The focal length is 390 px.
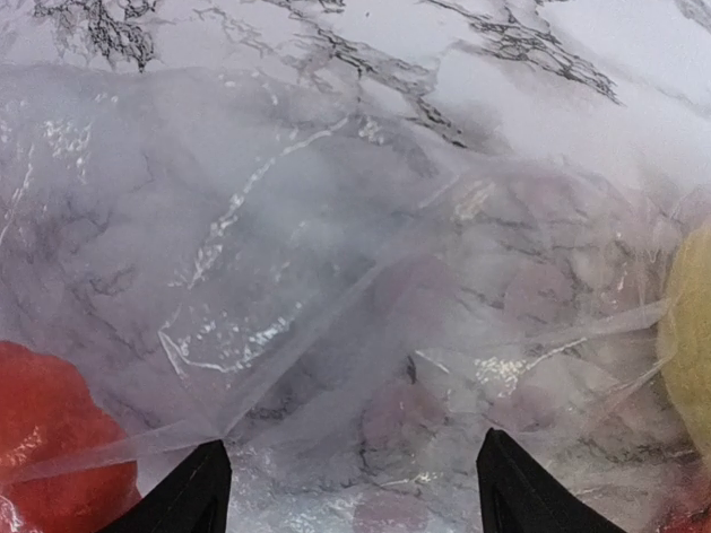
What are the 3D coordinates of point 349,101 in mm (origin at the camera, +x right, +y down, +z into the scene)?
(-2, -60, 134)

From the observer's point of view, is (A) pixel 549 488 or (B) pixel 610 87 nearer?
(A) pixel 549 488

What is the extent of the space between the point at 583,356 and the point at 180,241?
0.15 meters

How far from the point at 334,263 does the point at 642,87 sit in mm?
154

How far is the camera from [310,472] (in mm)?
121

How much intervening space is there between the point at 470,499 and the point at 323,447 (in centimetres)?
5.5

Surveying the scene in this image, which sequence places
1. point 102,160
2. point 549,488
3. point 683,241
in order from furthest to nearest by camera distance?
point 102,160 → point 683,241 → point 549,488

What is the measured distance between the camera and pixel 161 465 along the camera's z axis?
124mm

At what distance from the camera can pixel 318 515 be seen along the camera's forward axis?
11.8 centimetres

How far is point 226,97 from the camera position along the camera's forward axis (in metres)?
0.14

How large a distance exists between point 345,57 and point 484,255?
9.1cm

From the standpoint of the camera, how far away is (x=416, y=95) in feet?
0.43

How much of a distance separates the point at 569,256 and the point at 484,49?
0.284 feet

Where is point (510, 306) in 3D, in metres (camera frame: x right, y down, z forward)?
(0.051, 0.013, 0.122)

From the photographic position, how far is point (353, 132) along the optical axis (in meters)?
0.13

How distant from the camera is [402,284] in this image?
125mm

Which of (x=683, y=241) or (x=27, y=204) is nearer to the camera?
(x=683, y=241)

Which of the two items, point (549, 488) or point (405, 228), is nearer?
point (549, 488)

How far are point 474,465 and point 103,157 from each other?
0.19m

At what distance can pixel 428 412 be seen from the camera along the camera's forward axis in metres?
0.12

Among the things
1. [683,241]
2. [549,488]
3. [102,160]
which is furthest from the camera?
[102,160]

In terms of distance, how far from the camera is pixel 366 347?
124 mm

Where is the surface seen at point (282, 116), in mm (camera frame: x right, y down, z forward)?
(-27, -55, 135)
